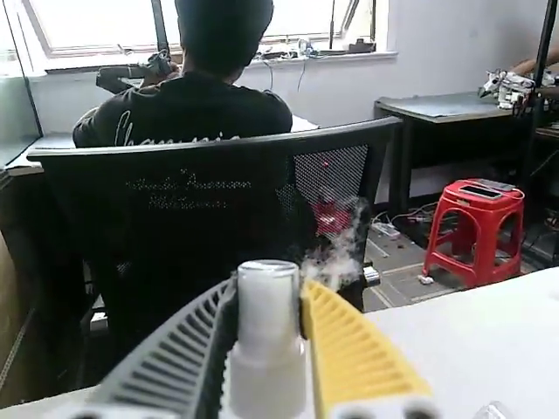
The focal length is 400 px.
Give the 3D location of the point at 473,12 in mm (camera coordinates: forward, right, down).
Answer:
(2007, 1018, -971)

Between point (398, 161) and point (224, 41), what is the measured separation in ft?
4.66

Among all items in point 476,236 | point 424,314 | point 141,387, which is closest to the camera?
point 141,387

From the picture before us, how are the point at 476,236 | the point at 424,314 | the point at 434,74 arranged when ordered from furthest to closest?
the point at 434,74 > the point at 476,236 > the point at 424,314

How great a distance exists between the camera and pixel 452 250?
1.58m

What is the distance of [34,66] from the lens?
1713mm

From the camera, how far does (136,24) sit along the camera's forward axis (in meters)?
1.76

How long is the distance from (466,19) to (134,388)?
2385 mm

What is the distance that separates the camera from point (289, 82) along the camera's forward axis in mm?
1914

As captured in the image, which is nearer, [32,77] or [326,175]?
[326,175]

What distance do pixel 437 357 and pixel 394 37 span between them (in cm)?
189.2

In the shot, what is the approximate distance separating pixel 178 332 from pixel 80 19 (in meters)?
1.99

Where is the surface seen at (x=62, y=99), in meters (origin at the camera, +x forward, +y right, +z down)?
(1.754, -0.922, -0.466)

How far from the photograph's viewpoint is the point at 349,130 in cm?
51.8

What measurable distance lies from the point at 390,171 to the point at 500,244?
24.69 inches

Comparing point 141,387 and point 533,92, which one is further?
point 533,92

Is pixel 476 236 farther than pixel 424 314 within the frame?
Yes

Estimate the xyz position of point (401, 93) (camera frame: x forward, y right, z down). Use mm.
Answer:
(2079, 675, -581)

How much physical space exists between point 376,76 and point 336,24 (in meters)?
0.33

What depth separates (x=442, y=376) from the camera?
1.230 ft

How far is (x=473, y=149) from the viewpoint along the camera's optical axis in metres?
1.91

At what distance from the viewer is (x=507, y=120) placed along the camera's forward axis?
182.3 centimetres

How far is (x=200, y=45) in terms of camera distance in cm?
67.4
